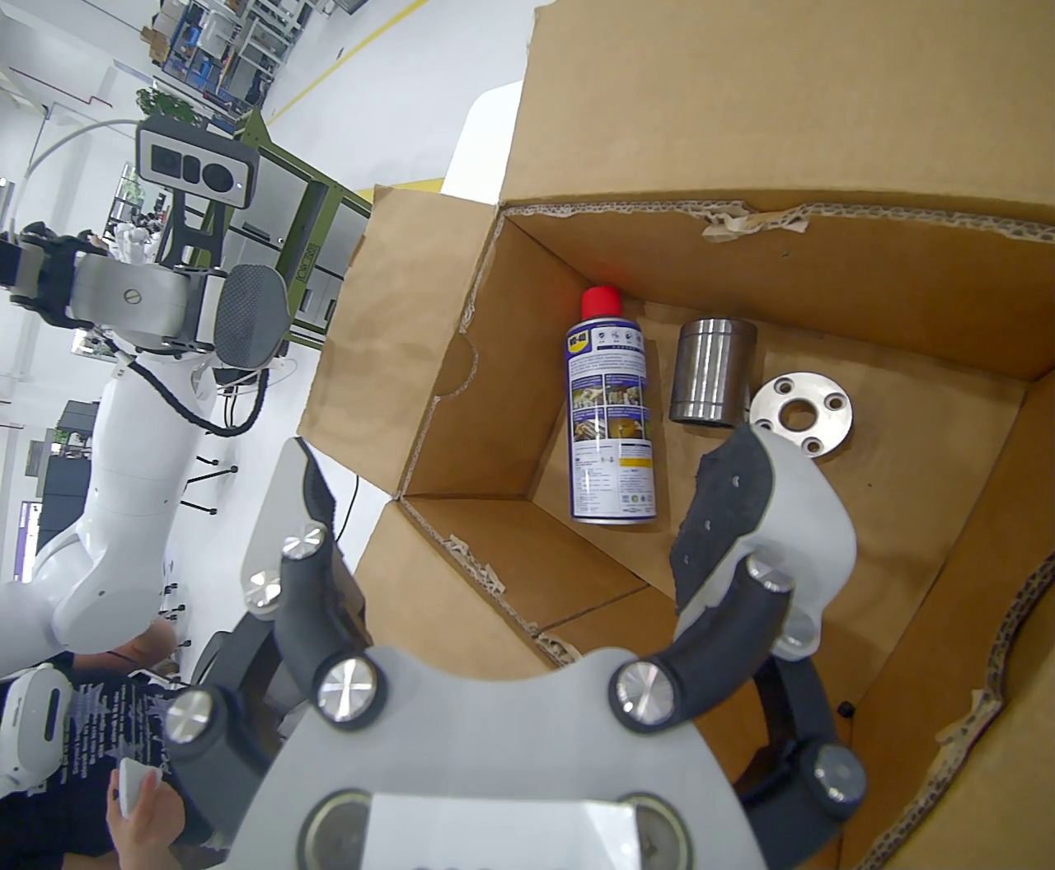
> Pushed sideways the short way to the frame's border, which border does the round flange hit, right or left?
right
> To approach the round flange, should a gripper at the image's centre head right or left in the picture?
right
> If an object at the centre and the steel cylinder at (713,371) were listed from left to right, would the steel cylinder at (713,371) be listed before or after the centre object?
after
